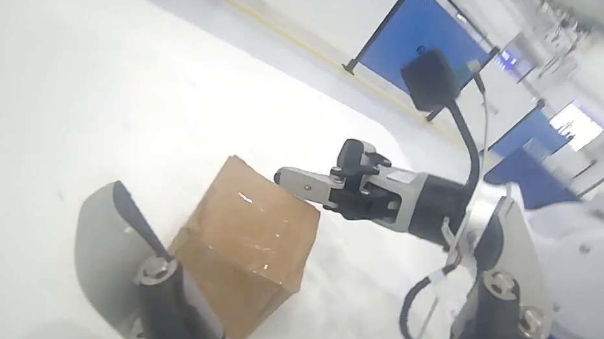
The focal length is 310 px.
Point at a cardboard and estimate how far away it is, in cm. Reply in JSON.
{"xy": [245, 243], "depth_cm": 17.9}
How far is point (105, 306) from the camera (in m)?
0.08
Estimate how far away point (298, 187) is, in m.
0.25
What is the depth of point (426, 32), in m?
3.31
